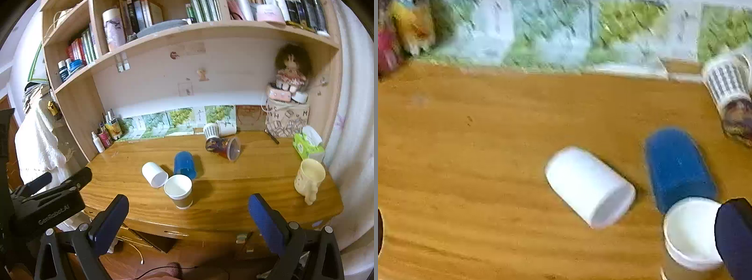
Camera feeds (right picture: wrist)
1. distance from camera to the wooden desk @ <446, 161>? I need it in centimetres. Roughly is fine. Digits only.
55
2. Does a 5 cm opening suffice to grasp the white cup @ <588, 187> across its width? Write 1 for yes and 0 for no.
0
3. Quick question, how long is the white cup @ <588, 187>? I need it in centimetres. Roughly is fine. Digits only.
11
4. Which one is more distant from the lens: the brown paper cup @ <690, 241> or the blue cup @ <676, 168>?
blue cup
